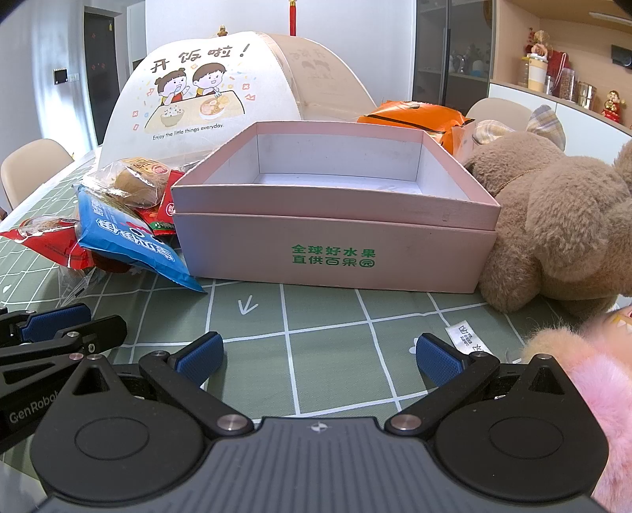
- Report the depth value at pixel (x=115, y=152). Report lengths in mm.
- 376 millimeters
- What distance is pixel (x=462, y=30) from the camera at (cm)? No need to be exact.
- 105 centimeters
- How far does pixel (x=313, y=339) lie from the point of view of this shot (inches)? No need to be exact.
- 6 inches
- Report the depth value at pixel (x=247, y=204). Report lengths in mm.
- 159 millimeters
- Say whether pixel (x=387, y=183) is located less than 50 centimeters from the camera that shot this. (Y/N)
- Y
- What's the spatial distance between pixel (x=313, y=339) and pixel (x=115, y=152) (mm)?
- 458 millimeters
